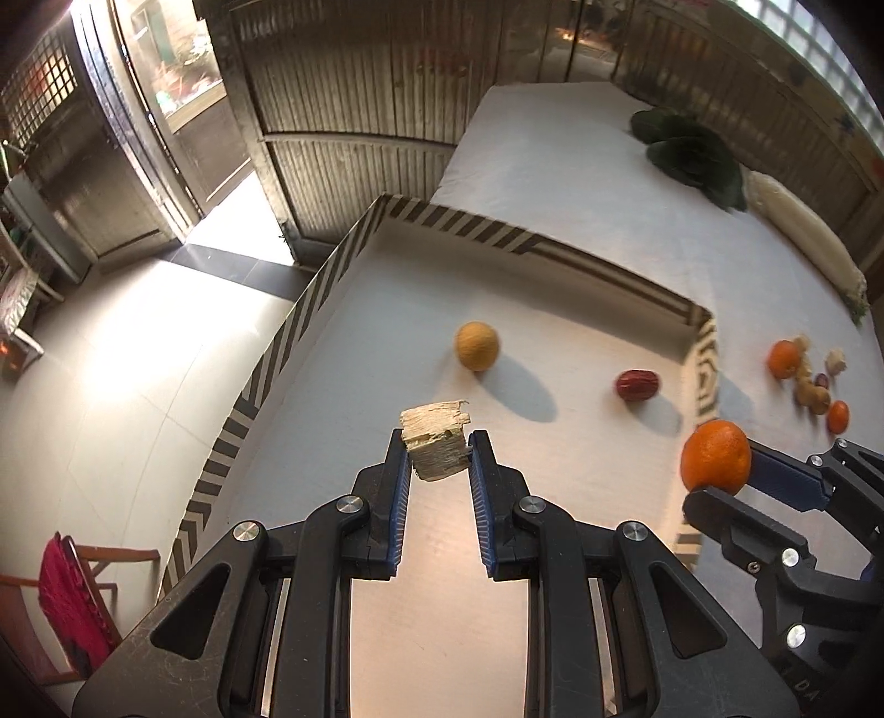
the small yellow fruit at (477,345) depth estimate: 164 millimeters
the small yellow fruit at (477,345) width across: 22 millimeters
